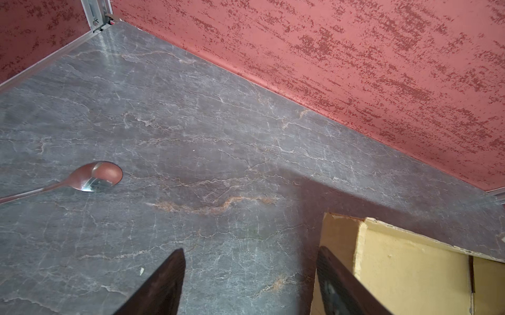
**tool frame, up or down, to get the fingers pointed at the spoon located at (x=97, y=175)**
down

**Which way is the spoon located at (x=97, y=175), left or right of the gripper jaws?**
left

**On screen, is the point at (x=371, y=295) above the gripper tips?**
no

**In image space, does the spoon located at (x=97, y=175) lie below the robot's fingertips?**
no

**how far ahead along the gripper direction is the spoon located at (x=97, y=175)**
0.116 m

